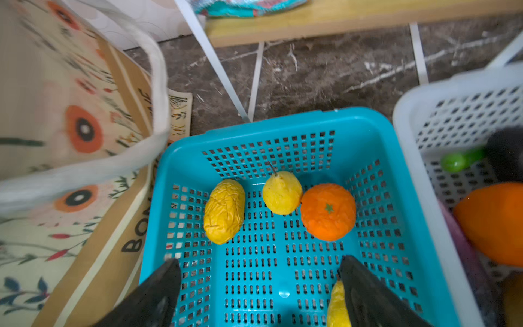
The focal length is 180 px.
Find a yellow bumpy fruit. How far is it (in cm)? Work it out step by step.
Pixel: (224, 217)
Edges: (205, 209), (243, 214)
Size in the image = √((243 - 205)² + (214 - 209)²) = 38 px
Physical size ≈ 5.3 cm
Depth = focal length × physical size / size in the image = 180 × 5.3 / 38 = 25.1 cm
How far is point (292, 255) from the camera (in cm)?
25.2
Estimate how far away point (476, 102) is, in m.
0.186
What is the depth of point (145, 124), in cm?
21.8
